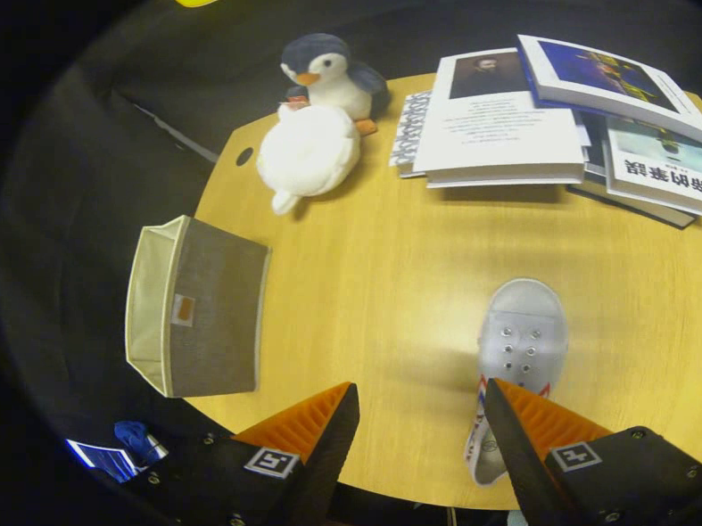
### Out of point (531,229) and the round light-wood table seen at (393,296), which is closer in?
Point (531,229).

### How far away does point (516,440) sit from the point where this was shot (centimetres)?
7.7 cm.

### Compute the depth of point (481,183) in camera coordinates. Report lengths in centimetres.
26.5 cm.

### I want to know how far point (276,436) is from the camera. Report lengths in centimetres.
9.3 cm.

### Quick one: depth of point (536,261) (centimetres)?
26.9 cm.

### What's the distance to point (322,416) from the camera position (centimetres)?
11.1 cm.

### Say the depth of point (362,234). Report lengths in centimetres.
39.7 cm.

### Let me check the distance from point (276,436) to the round light-wood table seen at (393,296). Report lengths in centimetres.
27.0 cm.

